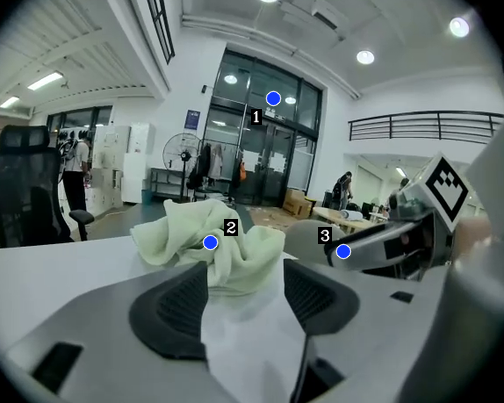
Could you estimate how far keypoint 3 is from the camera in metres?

0.12 m

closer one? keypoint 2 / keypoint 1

keypoint 2

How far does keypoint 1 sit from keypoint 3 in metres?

4.29 m

